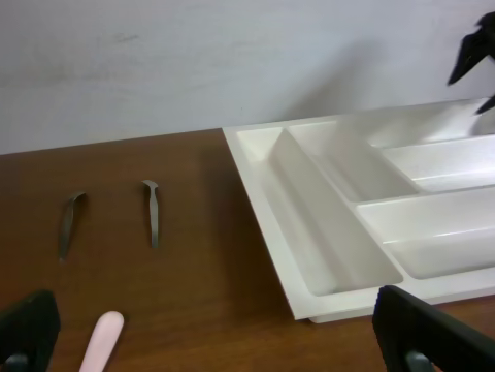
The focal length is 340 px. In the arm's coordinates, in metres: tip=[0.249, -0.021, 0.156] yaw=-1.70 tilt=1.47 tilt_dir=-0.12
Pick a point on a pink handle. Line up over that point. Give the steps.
Pink handle: pixel (103, 341)
Spot straight below the gripper: below the picture
Offset right in the picture ≈ -0.101 m
Offset up in the picture ≈ 0.097 m
Picture right, in the arm's axes = (cos(yaw), sin(yaw)) = (cos(-1.70), sin(-1.70)) = (-0.129, -0.992)
Picture up, in the arm's axes = (-sin(yaw), cos(yaw)) = (0.992, -0.129)
Move = offset right × picture right + offset up × picture up = -0.101 × (-0.129, -0.992) + 0.097 × (0.992, -0.129) = (0.109, 0.088) m
Goal = tip + move = (0.249, -0.021) + (0.109, 0.088) = (0.358, 0.067) m
Distance to move = √(0.109² + 0.088²) = 0.140 m
Lined up to begin with (within 0.02 m)? 0.140 ≥ 0.02, so no
